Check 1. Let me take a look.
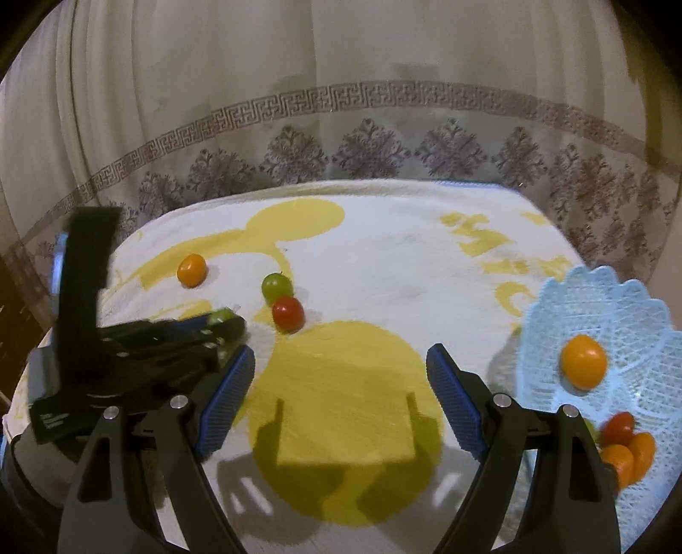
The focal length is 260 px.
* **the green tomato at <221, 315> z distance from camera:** 200mm
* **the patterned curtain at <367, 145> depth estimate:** 441mm
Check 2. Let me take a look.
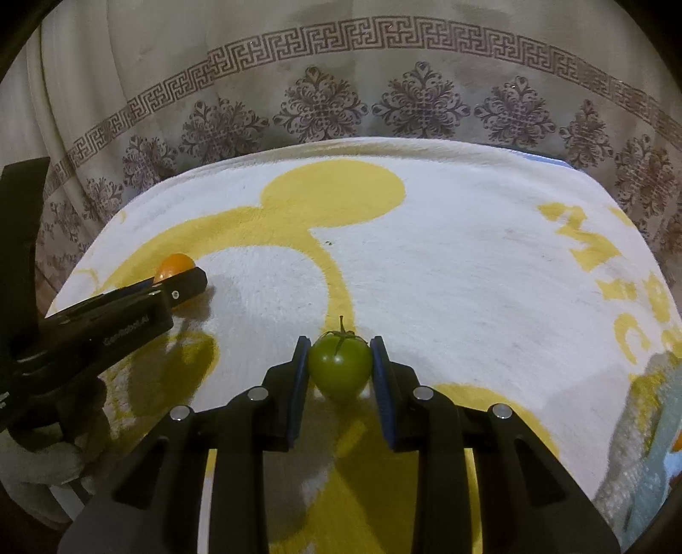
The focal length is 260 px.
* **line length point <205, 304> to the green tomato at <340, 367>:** 131mm
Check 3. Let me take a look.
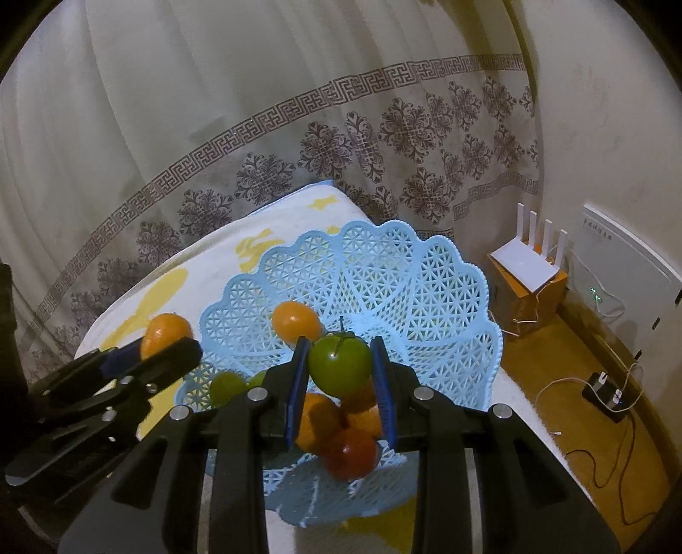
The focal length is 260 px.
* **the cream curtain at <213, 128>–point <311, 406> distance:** 547mm
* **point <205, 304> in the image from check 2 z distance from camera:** 183mm
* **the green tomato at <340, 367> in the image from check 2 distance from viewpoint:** 104mm
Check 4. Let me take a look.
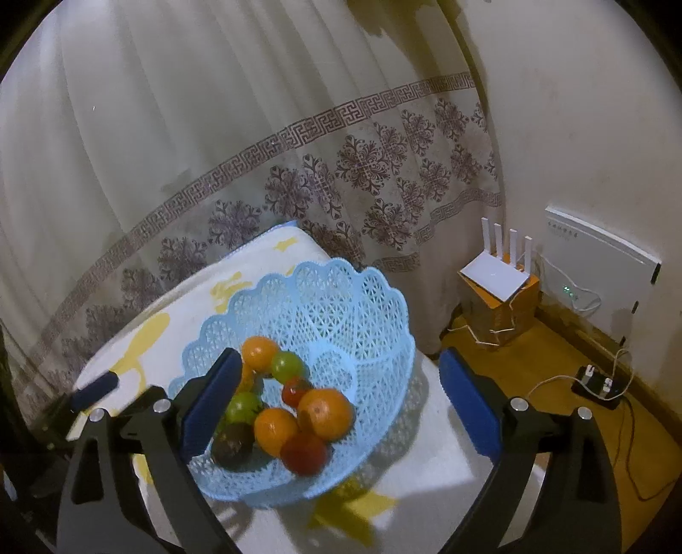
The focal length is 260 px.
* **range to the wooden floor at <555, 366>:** 659mm
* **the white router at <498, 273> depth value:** 782mm
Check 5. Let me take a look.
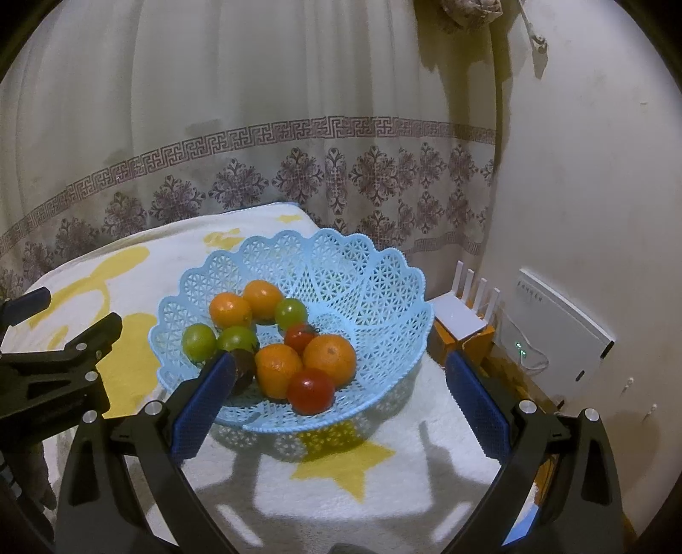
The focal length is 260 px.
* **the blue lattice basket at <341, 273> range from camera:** 269mm
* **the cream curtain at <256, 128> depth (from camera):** 502mm
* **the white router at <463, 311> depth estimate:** 895mm
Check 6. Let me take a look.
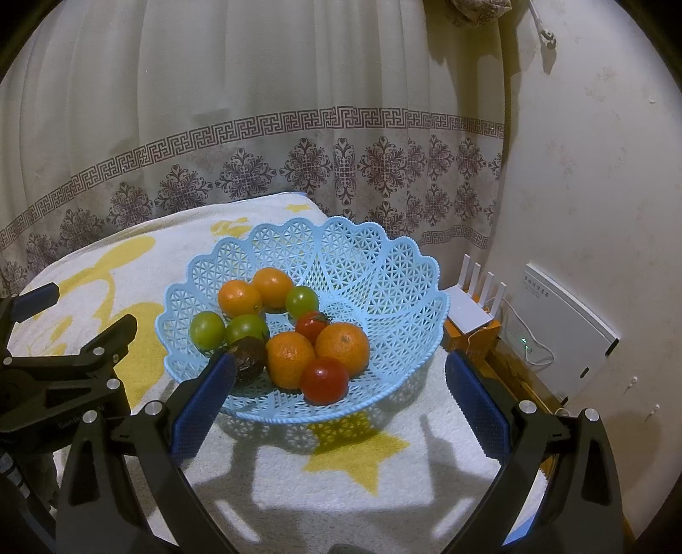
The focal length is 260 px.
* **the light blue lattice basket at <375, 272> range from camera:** 248mm
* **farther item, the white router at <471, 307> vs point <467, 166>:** The white router at <471, 307>
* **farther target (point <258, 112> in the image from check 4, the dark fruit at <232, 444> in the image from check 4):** Point <258, 112> in the image from check 4
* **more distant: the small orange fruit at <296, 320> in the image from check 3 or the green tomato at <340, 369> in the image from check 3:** The small orange fruit
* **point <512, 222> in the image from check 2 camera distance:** 179mm
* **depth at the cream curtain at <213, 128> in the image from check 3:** 435mm
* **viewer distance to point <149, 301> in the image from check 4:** 569mm
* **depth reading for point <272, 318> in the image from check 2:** 167mm
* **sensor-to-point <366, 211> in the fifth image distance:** 643mm
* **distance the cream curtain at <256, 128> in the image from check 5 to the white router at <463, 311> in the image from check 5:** 891mm
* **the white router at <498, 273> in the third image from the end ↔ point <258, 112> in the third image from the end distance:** 863mm
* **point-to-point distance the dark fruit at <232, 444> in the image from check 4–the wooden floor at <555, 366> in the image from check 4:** 1018mm
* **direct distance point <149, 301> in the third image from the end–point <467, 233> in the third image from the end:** 1040mm
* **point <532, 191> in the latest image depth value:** 618mm
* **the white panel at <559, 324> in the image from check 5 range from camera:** 587mm
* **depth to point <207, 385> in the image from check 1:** 82mm
